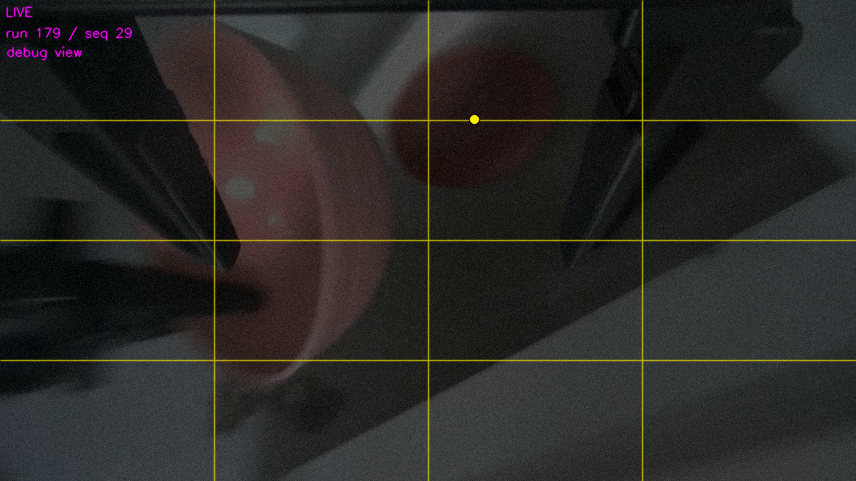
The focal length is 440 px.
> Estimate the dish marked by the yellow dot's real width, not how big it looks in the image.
approximately 17.1 centimeters
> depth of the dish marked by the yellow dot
approximately 44.4 centimeters
